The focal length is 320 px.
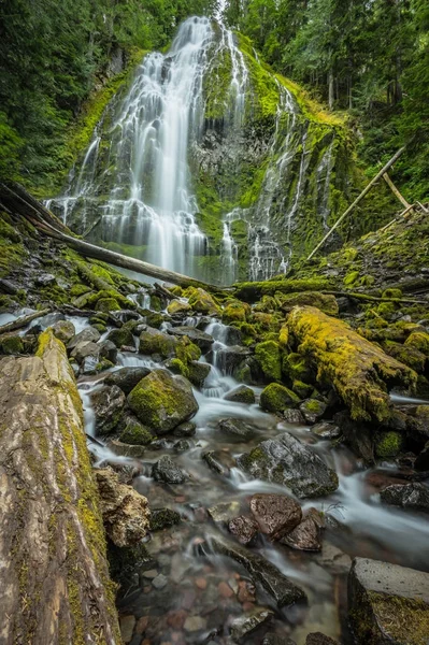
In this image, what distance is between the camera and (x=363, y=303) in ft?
27.2

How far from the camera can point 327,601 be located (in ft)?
6.88

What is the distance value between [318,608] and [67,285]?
8556 millimetres

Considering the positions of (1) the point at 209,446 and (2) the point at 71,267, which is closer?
(1) the point at 209,446

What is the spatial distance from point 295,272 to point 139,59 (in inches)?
1106

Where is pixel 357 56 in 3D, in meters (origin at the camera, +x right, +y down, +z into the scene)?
(8.25, -15.36, 18.47)

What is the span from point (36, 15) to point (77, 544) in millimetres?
9442

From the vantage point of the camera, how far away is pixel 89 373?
4.86m

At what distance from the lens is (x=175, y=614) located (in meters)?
1.97

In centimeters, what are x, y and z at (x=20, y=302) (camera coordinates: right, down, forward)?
(-424, -44, 701)

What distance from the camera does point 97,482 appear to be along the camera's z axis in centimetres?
206

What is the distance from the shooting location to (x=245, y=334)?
7281 mm

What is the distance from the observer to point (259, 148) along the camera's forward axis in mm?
22766

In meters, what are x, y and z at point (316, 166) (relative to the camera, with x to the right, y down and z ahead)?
(5.56, -8.52, 17.42)

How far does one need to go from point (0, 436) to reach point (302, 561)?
2.27m

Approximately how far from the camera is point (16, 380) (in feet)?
8.58

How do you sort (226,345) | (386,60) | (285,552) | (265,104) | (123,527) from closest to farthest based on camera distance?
(123,527), (285,552), (226,345), (386,60), (265,104)

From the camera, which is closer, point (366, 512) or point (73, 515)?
point (73, 515)

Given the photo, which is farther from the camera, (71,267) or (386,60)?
(386,60)

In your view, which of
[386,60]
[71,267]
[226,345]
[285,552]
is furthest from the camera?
[386,60]

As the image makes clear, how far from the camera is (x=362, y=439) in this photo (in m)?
3.70

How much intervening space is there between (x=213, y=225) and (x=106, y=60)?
19.3 meters

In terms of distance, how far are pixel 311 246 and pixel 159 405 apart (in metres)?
14.2
